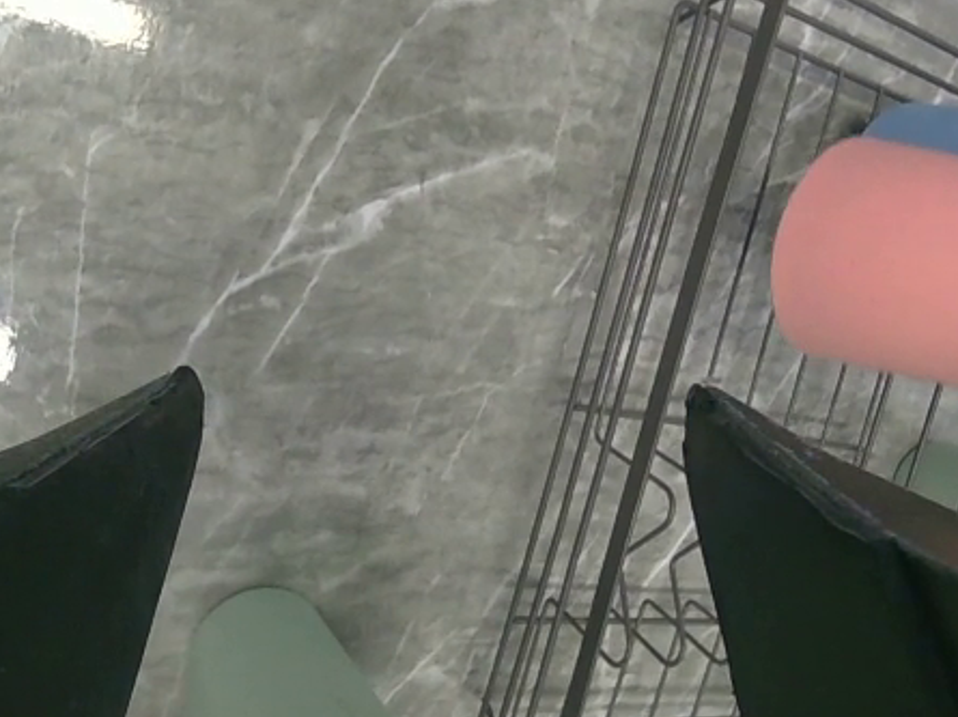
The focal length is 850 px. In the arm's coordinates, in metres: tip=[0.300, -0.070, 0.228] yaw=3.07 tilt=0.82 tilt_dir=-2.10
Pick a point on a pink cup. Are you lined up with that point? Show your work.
Pink cup: pixel (905, 270)
Where the gripper would land if it went straight down: (235, 259)
Offset right in the image ≈ 0.188 m
Offset up in the image ≈ 0.007 m
Image right, in the arm's axes = (cos(yaw), sin(yaw)) = (cos(3.07), sin(3.07)) = (-0.997, 0.072)
Image up, in the arm's axes = (-sin(yaw), cos(yaw)) = (-0.072, -0.997)
Move = offset right · image right + offset up · image up = 0.188 · (-0.997, 0.072) + 0.007 · (-0.072, -0.997) = (-0.188, 0.007) m
Goal = tip + move = (0.300, -0.070) + (-0.188, 0.007) = (0.112, -0.063) m
Distance to move = √((-0.188)² + 0.007²) = 0.188 m
Lined up (within 0.02 m)? 0.188 ≥ 0.02, so no
